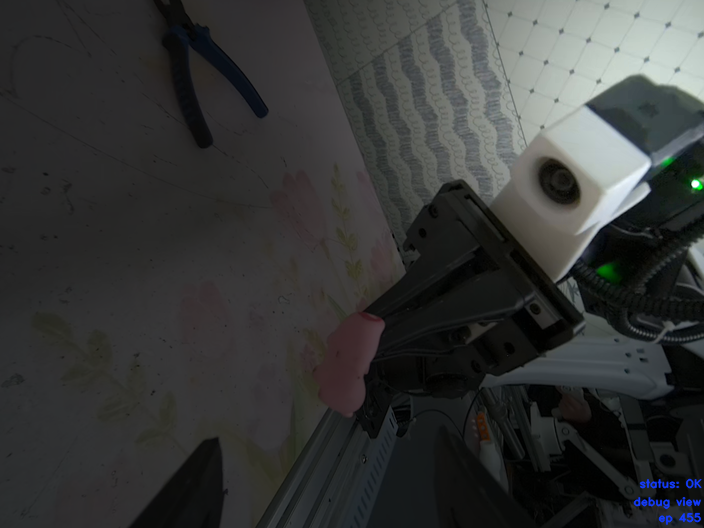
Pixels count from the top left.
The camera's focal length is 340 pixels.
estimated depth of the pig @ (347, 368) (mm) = 151
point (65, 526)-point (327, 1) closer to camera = point (65, 526)
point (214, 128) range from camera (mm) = 354
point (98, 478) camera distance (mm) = 205
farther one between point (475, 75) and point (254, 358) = point (475, 75)
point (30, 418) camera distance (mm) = 184
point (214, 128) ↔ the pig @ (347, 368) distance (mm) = 307
